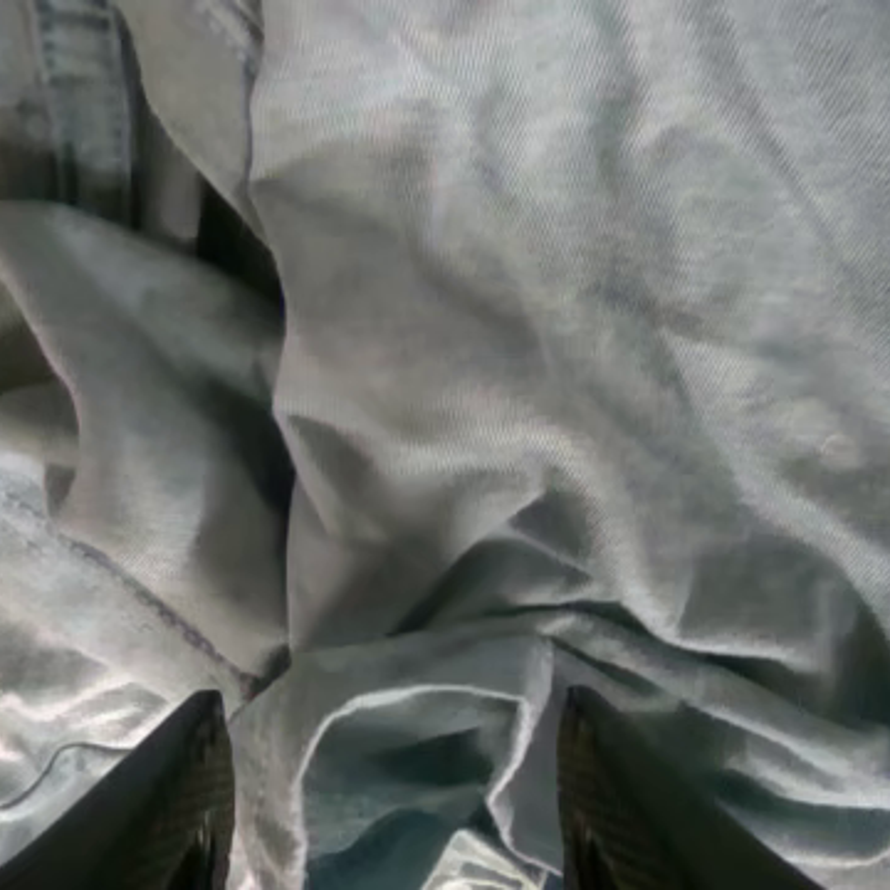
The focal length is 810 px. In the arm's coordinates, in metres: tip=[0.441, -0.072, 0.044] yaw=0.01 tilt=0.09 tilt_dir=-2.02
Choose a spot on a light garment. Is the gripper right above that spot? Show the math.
Light garment: pixel (698, 428)
Where the gripper would land: (403, 559)
Offset right in the picture ≈ 0.043 m
Offset up in the picture ≈ 0.020 m
Picture right, in the arm's axes = (cos(yaw), sin(yaw)) = (cos(0.01), sin(0.01)) = (1.000, 0.010)
Picture up, in the arm's axes = (-sin(yaw), cos(yaw)) = (-0.010, 1.000)
Move = offset right × picture right + offset up × picture up = 0.043 × (1.000, 0.010) + 0.020 × (-0.010, 1.000) = (0.043, 0.020) m
New position = tip + move = (0.441, -0.072) + (0.043, 0.020) = (0.484, -0.052) m
Length of the move = √(0.043² + 0.020²) = 0.047 m
Lined up (within 0.02 m)? 0.047 ≥ 0.02, so no
